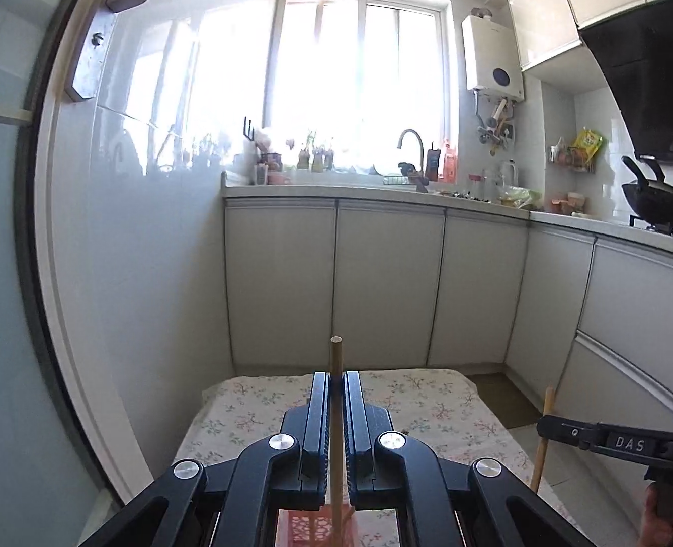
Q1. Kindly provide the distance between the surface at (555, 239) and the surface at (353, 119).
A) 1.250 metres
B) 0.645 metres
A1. A

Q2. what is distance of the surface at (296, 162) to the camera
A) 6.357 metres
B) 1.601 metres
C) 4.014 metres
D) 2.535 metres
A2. B

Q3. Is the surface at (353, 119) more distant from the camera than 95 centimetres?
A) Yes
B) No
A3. A

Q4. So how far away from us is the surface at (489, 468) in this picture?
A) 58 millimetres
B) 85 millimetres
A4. A

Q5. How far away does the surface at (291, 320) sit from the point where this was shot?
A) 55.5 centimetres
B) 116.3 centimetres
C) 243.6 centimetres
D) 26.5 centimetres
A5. B

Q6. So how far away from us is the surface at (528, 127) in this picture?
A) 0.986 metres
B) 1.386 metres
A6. B

